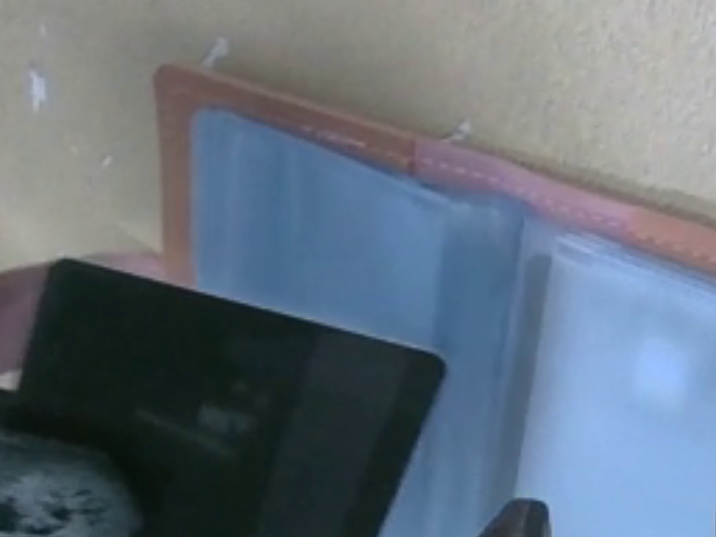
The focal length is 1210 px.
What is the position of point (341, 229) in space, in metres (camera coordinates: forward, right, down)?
(0.220, -0.002, -0.007)

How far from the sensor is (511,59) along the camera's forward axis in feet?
0.628

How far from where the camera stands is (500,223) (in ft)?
0.651

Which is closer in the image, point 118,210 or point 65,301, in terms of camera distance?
point 65,301

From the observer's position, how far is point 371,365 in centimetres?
17.2

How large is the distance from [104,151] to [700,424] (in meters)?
0.140

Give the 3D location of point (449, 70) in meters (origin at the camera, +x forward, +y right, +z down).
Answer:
(0.200, 0.015, -0.031)

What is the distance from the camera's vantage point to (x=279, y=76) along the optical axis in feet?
0.742

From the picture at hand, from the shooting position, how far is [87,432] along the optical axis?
177 millimetres

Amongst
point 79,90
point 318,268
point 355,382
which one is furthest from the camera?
point 79,90

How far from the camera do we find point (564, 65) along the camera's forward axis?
185 mm

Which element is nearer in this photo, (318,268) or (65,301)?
(65,301)

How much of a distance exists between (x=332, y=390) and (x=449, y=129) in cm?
5.3

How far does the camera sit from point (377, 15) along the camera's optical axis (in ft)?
0.681

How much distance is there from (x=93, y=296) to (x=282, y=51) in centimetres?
6.8

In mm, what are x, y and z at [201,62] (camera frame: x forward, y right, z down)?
(239, -27, -37)

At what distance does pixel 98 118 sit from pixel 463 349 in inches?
3.88

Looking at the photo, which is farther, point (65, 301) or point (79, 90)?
point (79, 90)

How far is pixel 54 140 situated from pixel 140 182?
26 mm

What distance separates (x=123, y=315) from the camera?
0.175 m

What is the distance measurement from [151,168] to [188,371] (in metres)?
0.089

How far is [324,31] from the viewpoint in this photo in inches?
8.51

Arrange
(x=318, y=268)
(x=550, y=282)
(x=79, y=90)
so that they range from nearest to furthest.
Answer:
(x=550, y=282) → (x=318, y=268) → (x=79, y=90)
